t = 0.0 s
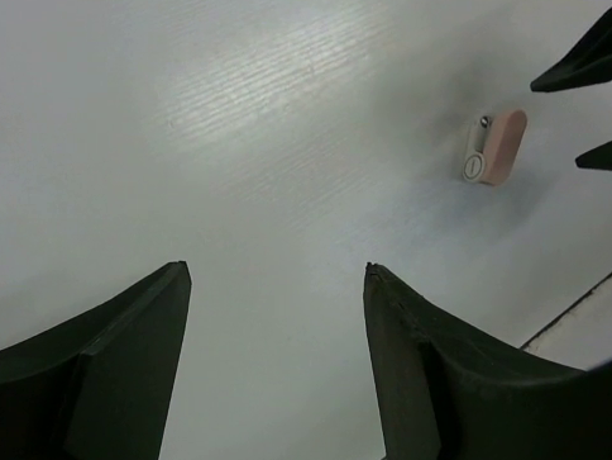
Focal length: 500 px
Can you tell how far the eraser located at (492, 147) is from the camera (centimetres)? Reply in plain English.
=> Looks like 40.8 centimetres.
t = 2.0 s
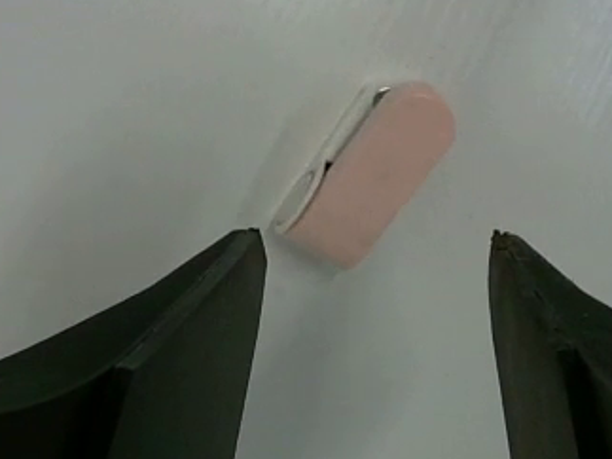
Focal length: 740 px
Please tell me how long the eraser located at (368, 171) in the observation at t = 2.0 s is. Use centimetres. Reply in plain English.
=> It comes to about 7.1 centimetres.
